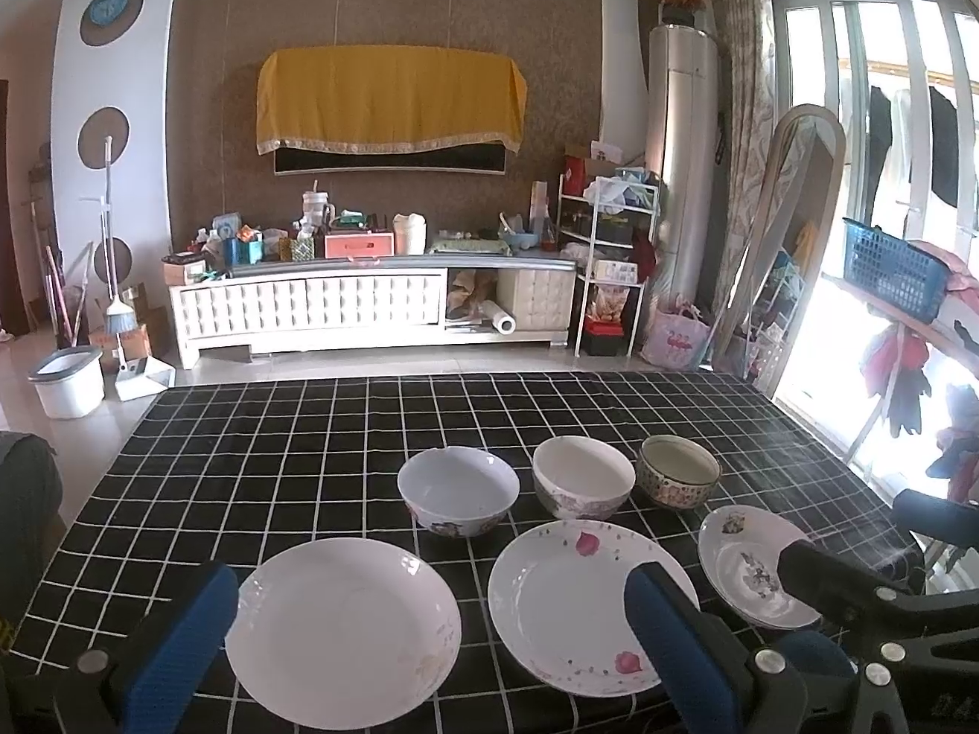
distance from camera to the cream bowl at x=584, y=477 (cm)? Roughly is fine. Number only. 50
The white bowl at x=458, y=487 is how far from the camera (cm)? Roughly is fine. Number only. 48
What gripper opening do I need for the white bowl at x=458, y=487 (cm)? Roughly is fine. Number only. 12
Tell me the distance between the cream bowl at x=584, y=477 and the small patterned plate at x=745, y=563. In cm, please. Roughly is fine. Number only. 22
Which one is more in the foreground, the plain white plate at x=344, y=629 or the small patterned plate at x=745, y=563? plain white plate
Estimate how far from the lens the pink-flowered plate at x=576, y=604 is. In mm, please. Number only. 369
